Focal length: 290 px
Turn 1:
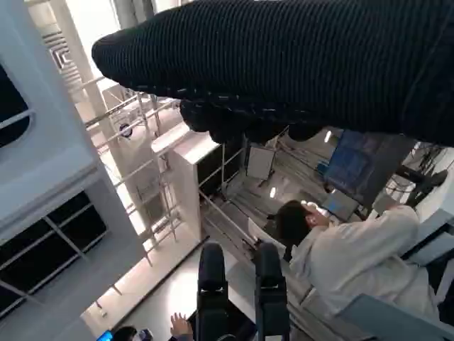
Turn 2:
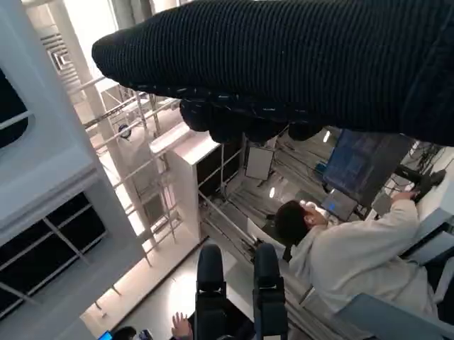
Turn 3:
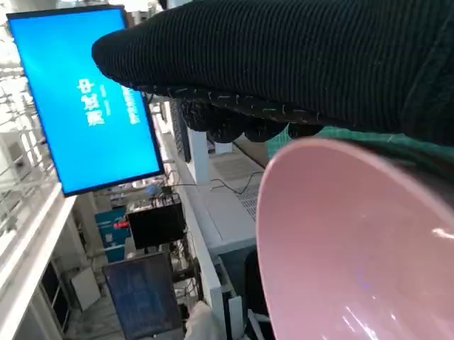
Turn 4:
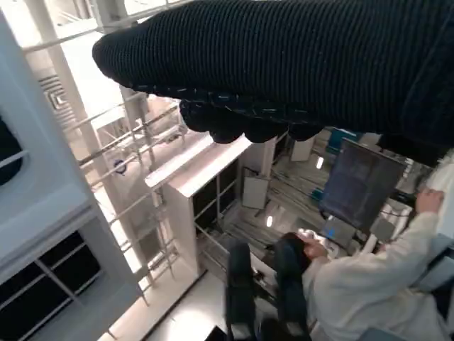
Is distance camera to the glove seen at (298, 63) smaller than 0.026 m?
nope
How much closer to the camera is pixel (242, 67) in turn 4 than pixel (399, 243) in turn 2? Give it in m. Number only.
0.887
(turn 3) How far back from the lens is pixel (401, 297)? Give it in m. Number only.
0.131
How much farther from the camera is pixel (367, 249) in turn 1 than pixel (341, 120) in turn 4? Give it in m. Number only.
0.935
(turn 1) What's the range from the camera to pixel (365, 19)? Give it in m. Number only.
0.056
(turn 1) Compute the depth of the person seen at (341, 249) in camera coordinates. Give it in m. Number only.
1.034
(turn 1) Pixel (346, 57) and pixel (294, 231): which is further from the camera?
pixel (294, 231)
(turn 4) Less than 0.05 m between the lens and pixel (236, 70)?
nope
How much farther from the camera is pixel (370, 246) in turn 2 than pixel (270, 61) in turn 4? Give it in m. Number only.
0.911
